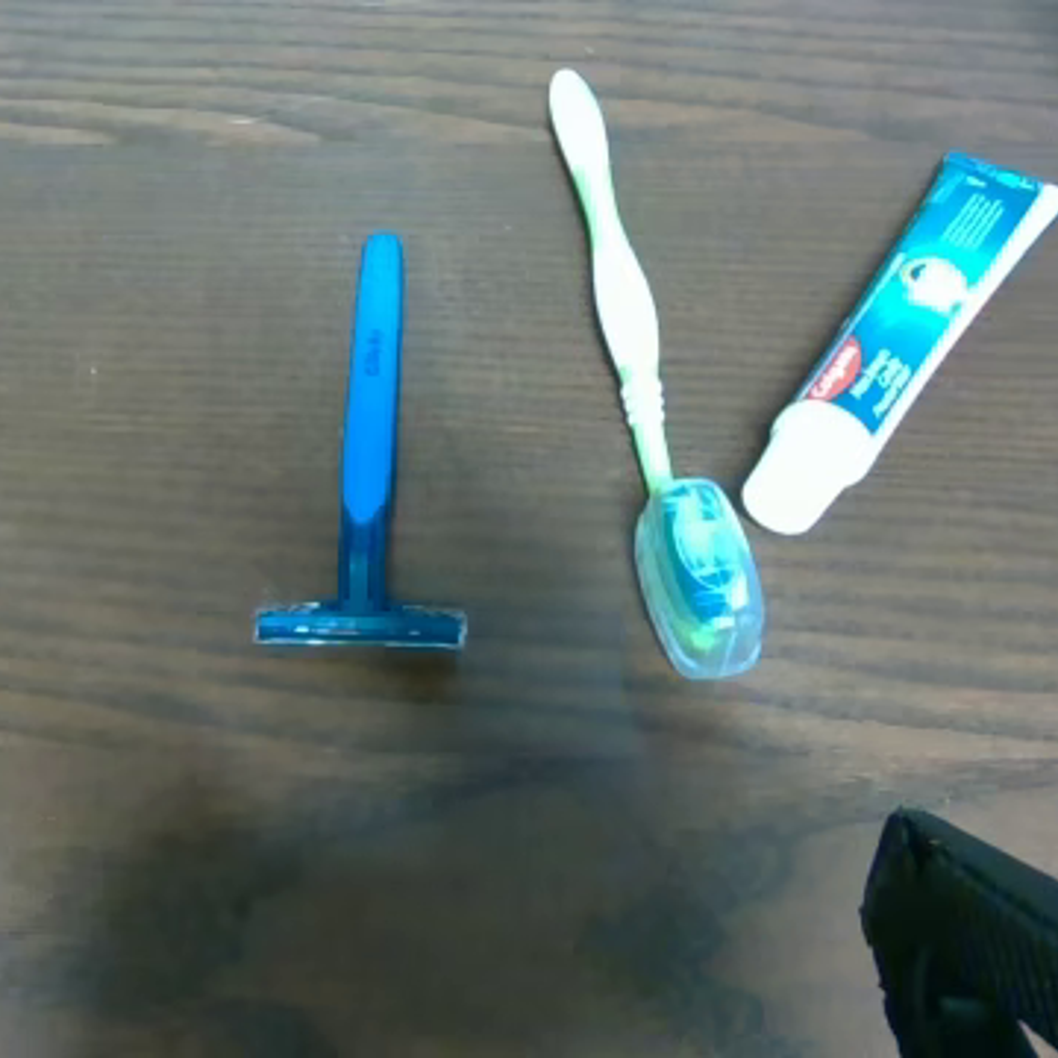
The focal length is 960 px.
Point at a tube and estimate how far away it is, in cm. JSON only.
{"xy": [988, 210], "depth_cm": 24.0}
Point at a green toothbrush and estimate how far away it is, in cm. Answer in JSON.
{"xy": [700, 589], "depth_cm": 18.3}
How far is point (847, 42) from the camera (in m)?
0.297
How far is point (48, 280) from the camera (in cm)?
25.2
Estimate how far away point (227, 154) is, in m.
0.275
